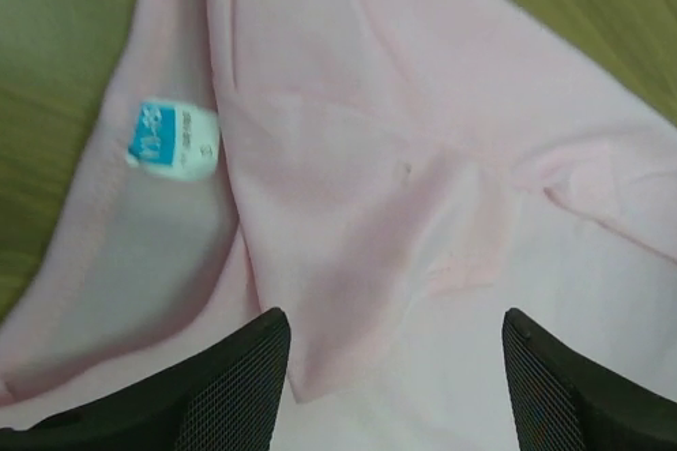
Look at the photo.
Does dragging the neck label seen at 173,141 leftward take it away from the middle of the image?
yes
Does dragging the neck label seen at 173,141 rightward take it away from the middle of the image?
no
